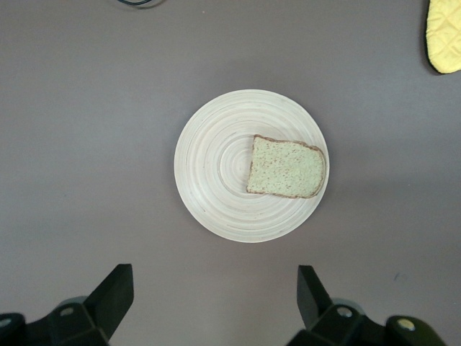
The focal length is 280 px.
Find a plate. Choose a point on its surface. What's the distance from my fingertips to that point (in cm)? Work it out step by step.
Where the fingertips would meet: at (215, 281), depth ≈ 16.4 cm
Plate: at (215, 142), depth ≈ 56.2 cm
Ahead = object depth - fingertip depth = 56.2 - 16.4 = 39.8 cm
Right of the fingertips ≈ -2.5 cm
Down from the fingertips ≈ -13.0 cm
Straight-line distance = √(ahead² + right² + down²) = √(39.8² + (-2.5)² + (-13.0)²) = 41.9 cm
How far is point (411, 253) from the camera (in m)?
0.591
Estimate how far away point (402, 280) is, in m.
0.601
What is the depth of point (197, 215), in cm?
57.4
